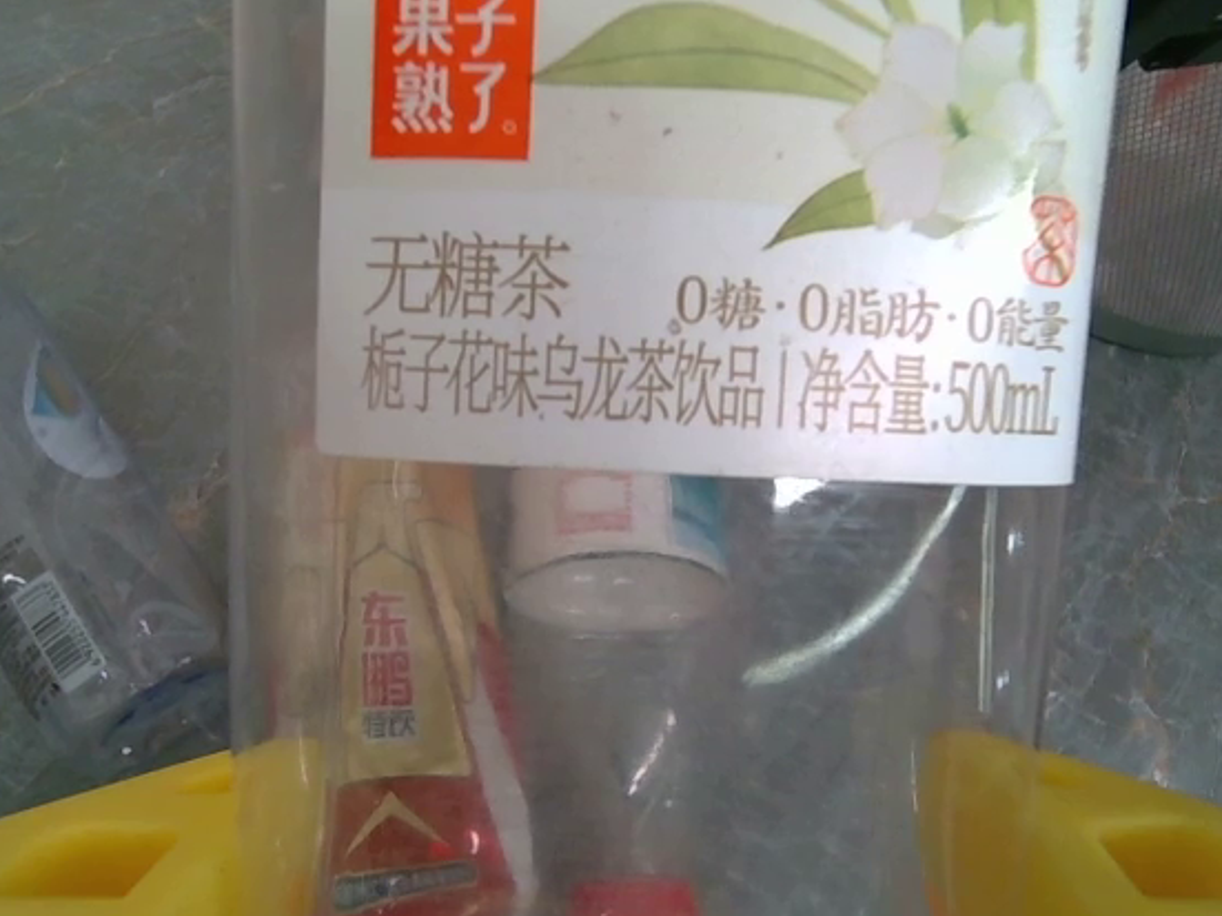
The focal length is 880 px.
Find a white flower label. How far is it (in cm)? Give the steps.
Pixel: (748, 214)
Edges: (324, 181), (1098, 203)
Size in pixels = sqrt((1098 - 324)^2 + (203 - 181)^2) = 774 px
Real size ≈ 5.1 cm
Distance from the camera = focal length * real size / size in pixels = 880 * 5.1 / 774 = 5.8 cm
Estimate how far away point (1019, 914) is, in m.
0.074
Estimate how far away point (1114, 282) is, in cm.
41.1
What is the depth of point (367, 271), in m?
0.056
